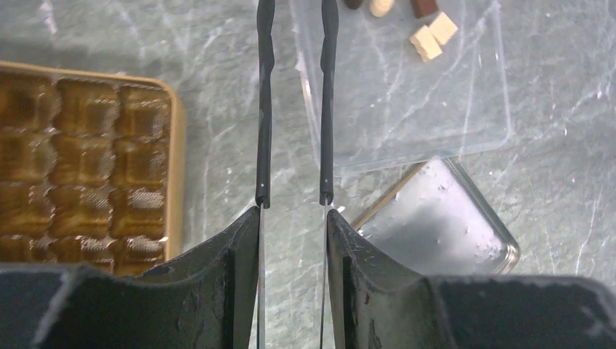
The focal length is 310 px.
[request] Is the blade at (322, 321) left or right of the fingertips from this viewpoint?
[reply] right
[request] From the gripper's fingertips, is the metal tray at (433, 225) farther than 14 centimeters away in a straight line?
[reply] yes
[request] in the picture, is the metal tray at (433, 225) down or up relative to the blade at (322, 321)?
[reply] up
